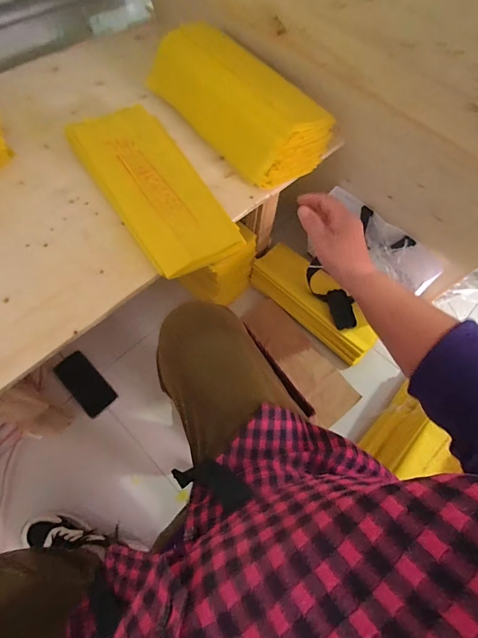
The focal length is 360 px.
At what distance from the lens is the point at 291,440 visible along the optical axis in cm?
42.4

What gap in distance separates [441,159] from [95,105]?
0.688 metres

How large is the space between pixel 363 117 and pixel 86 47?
0.694 meters

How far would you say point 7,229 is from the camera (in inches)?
23.08

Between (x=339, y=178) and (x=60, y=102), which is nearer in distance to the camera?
(x=60, y=102)

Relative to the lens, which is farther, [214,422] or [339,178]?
[339,178]

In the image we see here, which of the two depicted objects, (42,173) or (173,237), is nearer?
(173,237)

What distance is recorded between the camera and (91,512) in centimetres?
75.3

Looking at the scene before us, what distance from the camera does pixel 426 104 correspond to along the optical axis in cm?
54.7

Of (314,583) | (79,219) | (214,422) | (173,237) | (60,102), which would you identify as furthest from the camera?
(60,102)

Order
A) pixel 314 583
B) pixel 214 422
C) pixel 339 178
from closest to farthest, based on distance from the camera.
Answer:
pixel 314 583 → pixel 214 422 → pixel 339 178

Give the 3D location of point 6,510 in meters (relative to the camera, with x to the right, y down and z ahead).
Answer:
(-0.490, 0.402, 0.756)

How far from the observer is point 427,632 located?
5.90 inches

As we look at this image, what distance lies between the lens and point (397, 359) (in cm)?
40.1

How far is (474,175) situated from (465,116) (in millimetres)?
110

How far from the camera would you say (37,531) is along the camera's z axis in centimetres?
71.3

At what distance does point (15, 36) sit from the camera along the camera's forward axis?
0.819 meters

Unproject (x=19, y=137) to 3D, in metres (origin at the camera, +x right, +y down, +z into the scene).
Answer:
(-0.429, -0.356, 0.683)

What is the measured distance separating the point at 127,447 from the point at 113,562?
0.487m

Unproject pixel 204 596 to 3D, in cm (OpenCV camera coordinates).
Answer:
(-1.9, 15.1, 19.7)

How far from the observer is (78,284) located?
544mm

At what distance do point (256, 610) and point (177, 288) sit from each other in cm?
83.9

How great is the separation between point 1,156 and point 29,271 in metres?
0.256
